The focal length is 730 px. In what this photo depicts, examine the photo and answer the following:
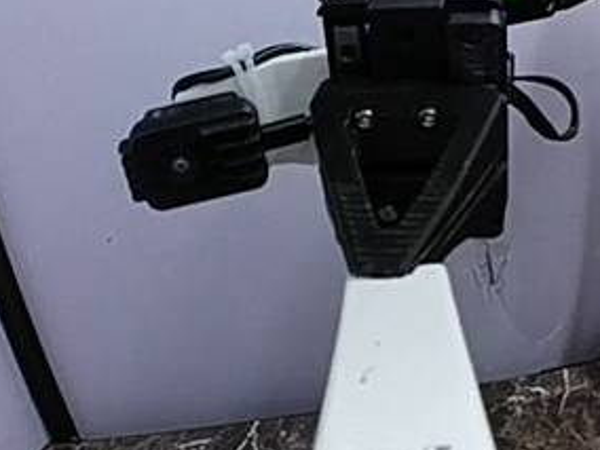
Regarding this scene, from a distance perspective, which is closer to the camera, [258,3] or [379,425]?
[379,425]

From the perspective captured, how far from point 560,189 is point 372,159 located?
562mm

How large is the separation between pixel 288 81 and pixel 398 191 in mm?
65

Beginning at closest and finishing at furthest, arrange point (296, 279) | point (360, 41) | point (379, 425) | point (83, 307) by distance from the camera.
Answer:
point (379, 425)
point (360, 41)
point (296, 279)
point (83, 307)

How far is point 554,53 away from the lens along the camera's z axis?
0.701 m

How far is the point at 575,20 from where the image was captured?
0.686 meters

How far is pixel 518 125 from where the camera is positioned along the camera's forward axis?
0.729 meters

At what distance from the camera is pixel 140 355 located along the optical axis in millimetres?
902

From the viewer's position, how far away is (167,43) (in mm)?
783

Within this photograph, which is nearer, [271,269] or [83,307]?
[271,269]

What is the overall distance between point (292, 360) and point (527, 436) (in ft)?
1.065

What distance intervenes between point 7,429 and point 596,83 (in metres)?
0.813

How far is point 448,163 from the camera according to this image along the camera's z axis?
214mm

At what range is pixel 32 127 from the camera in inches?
33.46

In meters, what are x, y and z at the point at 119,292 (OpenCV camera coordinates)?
(-0.225, 0.083, 0.883)

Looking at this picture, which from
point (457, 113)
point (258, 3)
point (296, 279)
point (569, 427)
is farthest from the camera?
point (296, 279)

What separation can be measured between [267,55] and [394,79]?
5.7 centimetres

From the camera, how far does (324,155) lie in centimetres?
23.0

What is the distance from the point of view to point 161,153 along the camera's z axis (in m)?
0.263

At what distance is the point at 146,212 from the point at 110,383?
247 mm

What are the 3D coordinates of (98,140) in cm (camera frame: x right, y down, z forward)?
(-23.9, -9.9, 83.5)

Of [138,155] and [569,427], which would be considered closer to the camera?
[138,155]

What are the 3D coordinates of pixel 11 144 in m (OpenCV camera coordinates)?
(-0.364, -0.100, 0.864)
